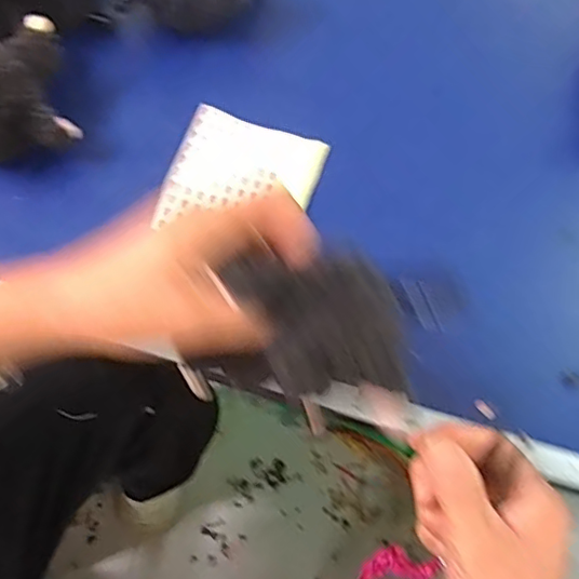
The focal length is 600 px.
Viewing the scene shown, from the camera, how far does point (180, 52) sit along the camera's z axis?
1.653ft

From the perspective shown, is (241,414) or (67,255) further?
(241,414)

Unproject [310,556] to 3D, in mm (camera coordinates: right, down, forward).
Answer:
(28, 380, 843)

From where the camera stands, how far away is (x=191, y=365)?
0.347 m

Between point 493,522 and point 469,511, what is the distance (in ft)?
0.038

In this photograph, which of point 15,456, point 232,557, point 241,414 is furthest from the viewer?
point 241,414

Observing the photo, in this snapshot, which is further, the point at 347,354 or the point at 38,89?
the point at 38,89

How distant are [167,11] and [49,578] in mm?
719

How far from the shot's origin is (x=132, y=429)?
486 millimetres

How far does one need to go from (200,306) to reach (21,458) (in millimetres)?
233

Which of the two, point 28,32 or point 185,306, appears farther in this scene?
point 28,32

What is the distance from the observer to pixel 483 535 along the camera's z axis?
0.303 meters

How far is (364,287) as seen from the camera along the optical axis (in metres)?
0.285

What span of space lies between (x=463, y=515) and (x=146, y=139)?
362 mm

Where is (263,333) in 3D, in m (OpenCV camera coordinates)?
(-0.014, 0.022, 0.299)

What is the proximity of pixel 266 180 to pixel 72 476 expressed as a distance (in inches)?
11.66

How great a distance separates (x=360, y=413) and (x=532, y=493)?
10.8 centimetres

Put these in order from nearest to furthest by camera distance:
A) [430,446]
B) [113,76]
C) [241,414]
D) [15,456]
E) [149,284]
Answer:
[149,284], [430,446], [15,456], [113,76], [241,414]

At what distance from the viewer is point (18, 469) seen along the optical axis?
419 mm

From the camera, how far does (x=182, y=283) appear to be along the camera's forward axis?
286 mm

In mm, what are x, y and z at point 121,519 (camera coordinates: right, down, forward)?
(-242, 332, 827)

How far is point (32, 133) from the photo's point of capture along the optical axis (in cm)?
42.7

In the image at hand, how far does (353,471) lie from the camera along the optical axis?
90.1cm
